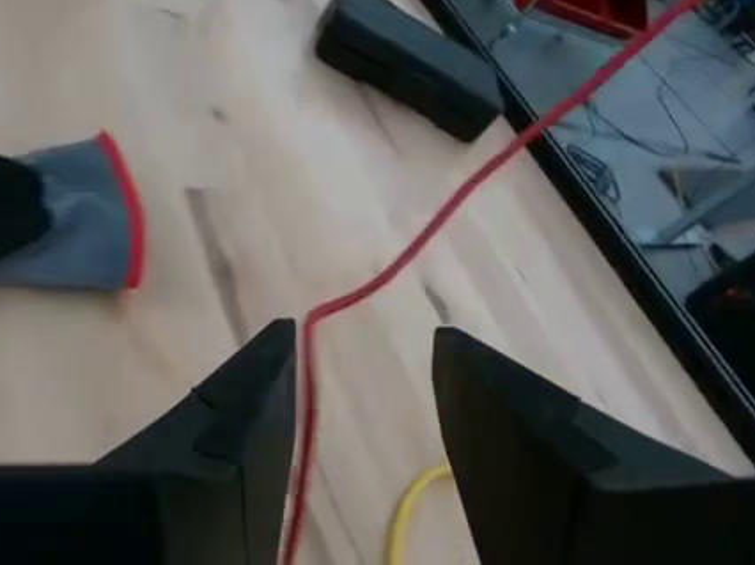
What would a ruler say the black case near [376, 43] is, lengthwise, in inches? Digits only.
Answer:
6.2
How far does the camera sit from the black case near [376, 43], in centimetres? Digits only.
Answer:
42.8
